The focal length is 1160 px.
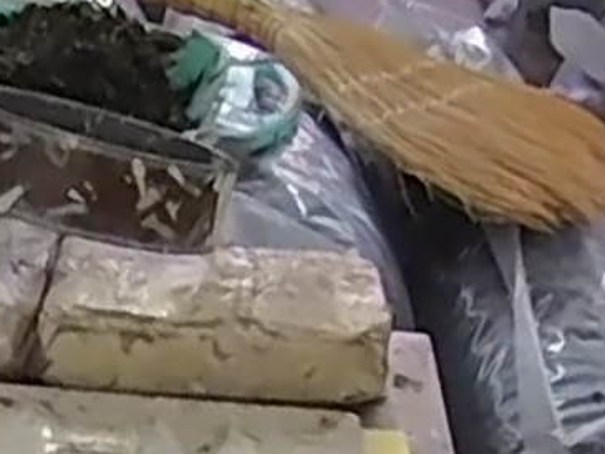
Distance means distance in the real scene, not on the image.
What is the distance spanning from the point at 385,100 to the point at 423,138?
0.07 m

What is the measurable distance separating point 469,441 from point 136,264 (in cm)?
23.8

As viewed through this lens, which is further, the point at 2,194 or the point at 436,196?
the point at 436,196

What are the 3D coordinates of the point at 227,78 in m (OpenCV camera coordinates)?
(-0.061, -0.121, 0.943)

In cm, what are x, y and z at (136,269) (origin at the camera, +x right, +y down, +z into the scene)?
(-9.7, 2.5, 67.6)

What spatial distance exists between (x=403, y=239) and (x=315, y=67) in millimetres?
198

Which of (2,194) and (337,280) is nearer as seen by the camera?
(2,194)

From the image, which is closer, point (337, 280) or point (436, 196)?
point (337, 280)

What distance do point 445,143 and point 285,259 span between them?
0.802ft

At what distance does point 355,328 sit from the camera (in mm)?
680

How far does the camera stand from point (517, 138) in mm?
955

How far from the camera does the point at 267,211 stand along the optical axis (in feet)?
2.62

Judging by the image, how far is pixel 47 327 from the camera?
650 mm

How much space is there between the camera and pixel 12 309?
25.27 inches

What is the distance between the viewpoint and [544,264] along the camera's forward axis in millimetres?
869

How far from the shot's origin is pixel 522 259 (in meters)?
0.86

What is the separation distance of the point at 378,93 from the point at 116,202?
15.66 inches

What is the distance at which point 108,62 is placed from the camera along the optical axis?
856 millimetres

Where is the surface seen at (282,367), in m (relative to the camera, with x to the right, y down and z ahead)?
(-0.012, 0.081, 0.671)

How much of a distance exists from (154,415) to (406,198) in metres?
0.34

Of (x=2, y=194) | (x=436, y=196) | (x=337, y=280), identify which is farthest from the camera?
(x=436, y=196)

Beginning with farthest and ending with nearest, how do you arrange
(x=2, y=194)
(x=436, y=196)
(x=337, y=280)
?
(x=436, y=196) > (x=337, y=280) > (x=2, y=194)

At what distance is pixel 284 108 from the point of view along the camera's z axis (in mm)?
932
